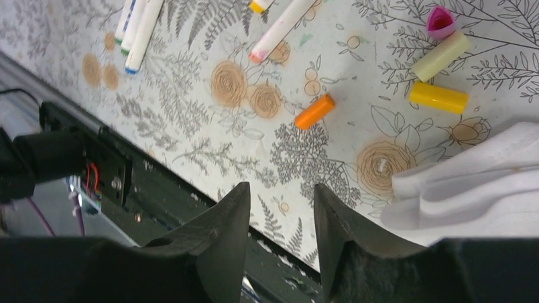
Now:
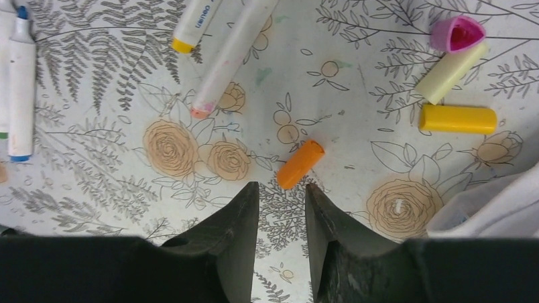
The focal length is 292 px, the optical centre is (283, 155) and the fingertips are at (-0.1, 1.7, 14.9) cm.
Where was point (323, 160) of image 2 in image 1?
[333, 113]
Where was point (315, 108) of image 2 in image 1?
[336, 71]
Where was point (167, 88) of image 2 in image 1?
[238, 38]
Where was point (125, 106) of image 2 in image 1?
[207, 46]
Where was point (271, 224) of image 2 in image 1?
[282, 160]
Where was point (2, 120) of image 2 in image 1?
[129, 41]
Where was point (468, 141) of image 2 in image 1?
[446, 119]
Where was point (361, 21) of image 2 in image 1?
[383, 9]
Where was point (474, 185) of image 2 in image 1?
[444, 159]
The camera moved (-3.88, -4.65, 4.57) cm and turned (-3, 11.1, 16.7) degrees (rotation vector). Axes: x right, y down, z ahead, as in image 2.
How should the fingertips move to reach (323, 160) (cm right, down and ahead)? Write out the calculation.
Match in image 1: (333, 113)
Lens distortion: small
With the camera's turn undone = (333, 113) rotated by (3, -11.1, -16.7) degrees = (261, 93)
Shift in y = 93 - 160 = -67 px
Pixels from centre = 93 - 155 = -62 px
Depth = (focal length * move down - pixels from centre * move ahead) / shift = (292 * (-4.65) - (-62) * 4.57) / (-67) = (-1357.8 - (-283.34)) / (-67) = -1074.46 / (-67) = 16.0 cm
Right of the camera = (x - centre x) * depth / focal length = (323 - 283) * 16.0 / 292 = 2.2 cm
Down from the camera = (y - centre y) * depth / focal length = (160 - 155) * 16.0 / 292 = 0.3 cm
From the fingertips = (right, down, depth) - fingertips = (2.2, 0.3, 16.0) - (-0.1, 1.7, 14.9) = (2.3, -1.4, 1.1) cm
Between the fingers? no
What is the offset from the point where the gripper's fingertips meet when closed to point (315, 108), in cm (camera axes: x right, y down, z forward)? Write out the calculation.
Match in image 1: (336, 71)
Lens distortion: small
With the camera's turn undone = (336, 71) rotated by (3, -11.1, -16.7) degrees = (251, 51)
Shift in x = 251 - 315 = -64 px
Pixels from centre = 251 - 283 = -32 px
Depth = (focal length * move right - pixels from centre * move ahead) / shift = (292 * (-3.88) - (-32) * 4.57) / (-64) = (-1132.96 - (-146.24)) / (-64) = -986.72 / (-64) = 15.4 cm
Right of the camera = (x - centre x) * depth / focal length = (315 - 283) * 15.4 / 292 = 1.7 cm
Down from the camera = (y - centre y) * depth / focal length = (108 - 155) * 15.4 / 292 = -2.5 cm
From the fingertips = (right, down, depth) - fingertips = (1.7, -2.5, 15.4) - (-0.1, 1.7, 14.9) = (1.8, -4.2, 0.5) cm
Between the fingers? no
